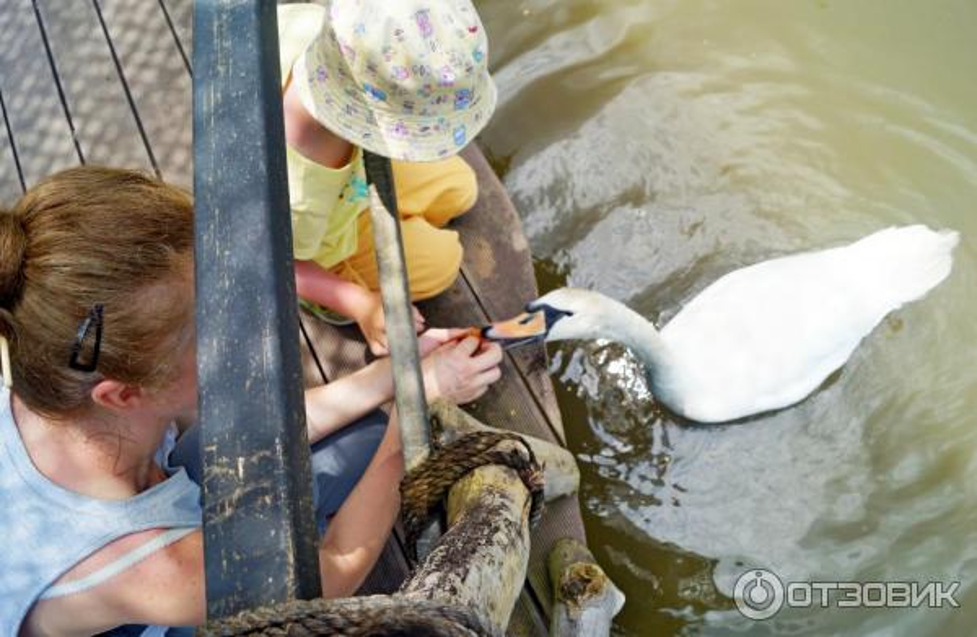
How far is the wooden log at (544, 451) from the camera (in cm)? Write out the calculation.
Opposite edges: (431, 405), (579, 486)
True span ≈ 36.9 cm
Span in the image = √((579 - 431)² + (486 - 405)²) = 169 px
Focal length ≈ 830 px
Depth = focal length · true span / span in the image = 830 · 36.9 / 169 = 181.2 cm
